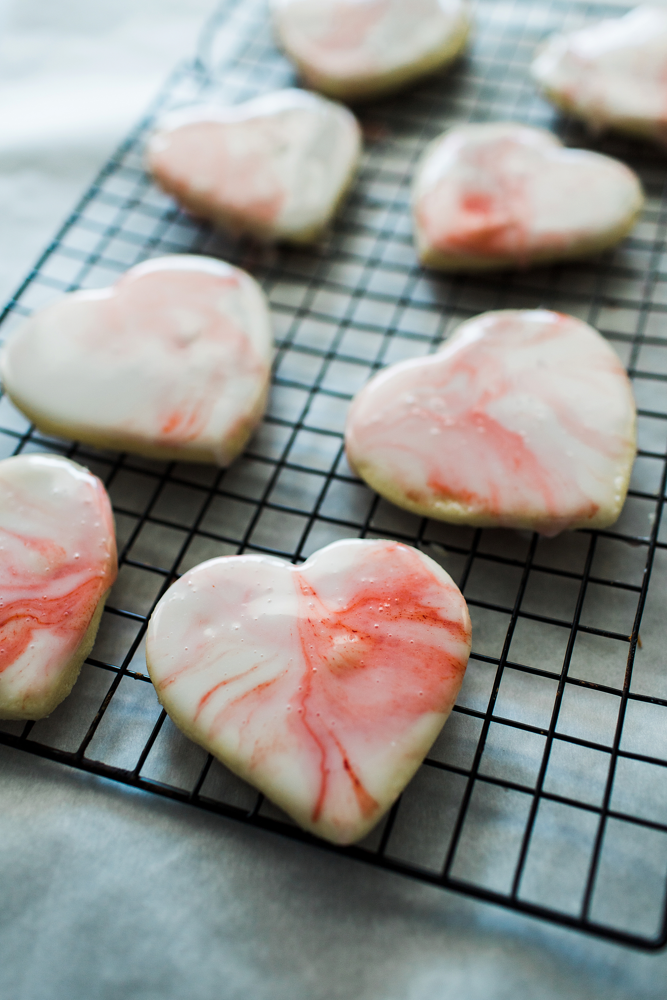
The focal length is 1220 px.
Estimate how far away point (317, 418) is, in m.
0.346
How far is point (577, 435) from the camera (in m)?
0.306
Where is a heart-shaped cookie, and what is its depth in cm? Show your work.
Location: (314, 672)
Edges: (146, 654), (458, 690)
Span in the image = sqrt((458 - 146)^2 + (690 - 654)^2) = 314 px
Actual span: about 7.0 cm
Distance = focal length * actual span / span in the image = 1220 * 7.0 / 314 = 27.2 cm
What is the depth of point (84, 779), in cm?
28.4
